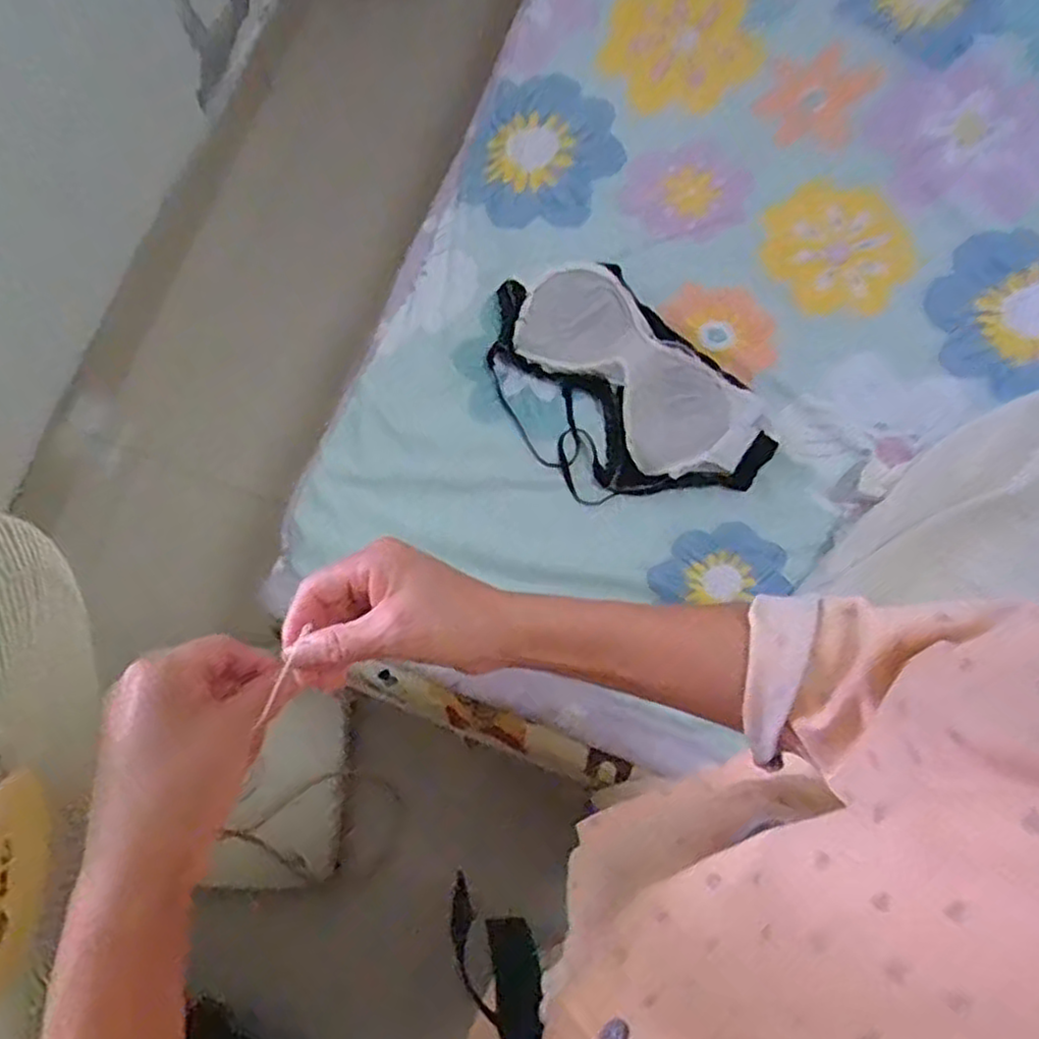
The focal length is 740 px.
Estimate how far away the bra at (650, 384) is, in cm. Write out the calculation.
Edges: (508, 280), (733, 491)
Real size ≈ 33.7 cm
Apparent size = √((733 − 508)² + (491 − 280)²) = 308 px
Distance from the camera = focal length × real size / apparent size = 740 × 33.7 / 308 = 81.0 cm
